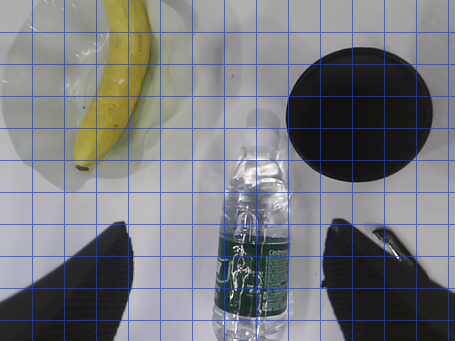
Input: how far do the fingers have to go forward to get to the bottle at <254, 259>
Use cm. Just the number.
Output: 11.3
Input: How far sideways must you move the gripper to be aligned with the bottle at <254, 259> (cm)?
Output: right 2.4
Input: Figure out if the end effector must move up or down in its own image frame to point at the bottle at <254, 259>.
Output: down
